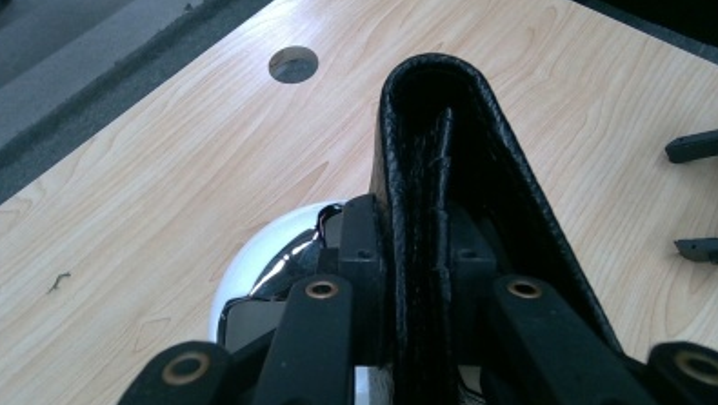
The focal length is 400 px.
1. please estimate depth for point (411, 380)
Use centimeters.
about 7.4 cm
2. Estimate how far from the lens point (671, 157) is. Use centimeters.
about 31.8 cm
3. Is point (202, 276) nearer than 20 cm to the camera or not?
no
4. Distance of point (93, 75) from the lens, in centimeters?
about 119.2 cm
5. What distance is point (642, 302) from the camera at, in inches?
about 10.9 in
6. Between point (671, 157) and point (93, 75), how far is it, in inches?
about 55.8 in
